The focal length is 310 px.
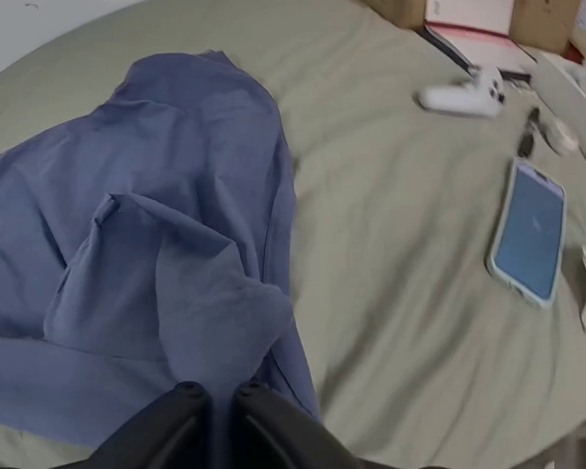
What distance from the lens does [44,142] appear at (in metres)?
0.31

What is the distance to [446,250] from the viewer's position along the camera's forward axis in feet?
0.76

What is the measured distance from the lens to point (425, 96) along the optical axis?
12.66 inches

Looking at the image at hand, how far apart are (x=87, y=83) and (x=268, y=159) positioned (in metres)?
0.42

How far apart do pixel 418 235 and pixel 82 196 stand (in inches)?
12.27

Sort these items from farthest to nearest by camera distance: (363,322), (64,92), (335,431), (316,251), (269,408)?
(64,92) → (316,251) → (363,322) → (335,431) → (269,408)

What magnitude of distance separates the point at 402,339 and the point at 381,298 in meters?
0.03

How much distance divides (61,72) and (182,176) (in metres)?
0.56

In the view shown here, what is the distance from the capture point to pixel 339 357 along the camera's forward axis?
19.4cm

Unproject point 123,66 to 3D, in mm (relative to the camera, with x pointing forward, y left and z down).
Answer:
(427, 281, -306)

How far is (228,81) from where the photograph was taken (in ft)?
1.02

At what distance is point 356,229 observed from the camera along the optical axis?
0.24 metres

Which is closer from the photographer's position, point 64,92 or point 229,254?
point 229,254

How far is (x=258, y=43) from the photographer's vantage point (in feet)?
1.38

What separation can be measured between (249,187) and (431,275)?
15.7cm

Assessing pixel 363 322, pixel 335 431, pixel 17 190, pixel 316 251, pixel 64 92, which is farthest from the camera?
pixel 64 92

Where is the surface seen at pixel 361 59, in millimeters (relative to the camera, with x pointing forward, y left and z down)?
(384, -108, -242)

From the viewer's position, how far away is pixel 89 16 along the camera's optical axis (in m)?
0.69

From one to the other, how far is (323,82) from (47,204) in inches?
13.73

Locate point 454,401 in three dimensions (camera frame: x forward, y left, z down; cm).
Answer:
(17.5, -11.8, 11.0)

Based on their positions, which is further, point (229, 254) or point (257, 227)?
point (257, 227)

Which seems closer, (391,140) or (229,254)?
(229,254)

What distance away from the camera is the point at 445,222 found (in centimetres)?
24.7
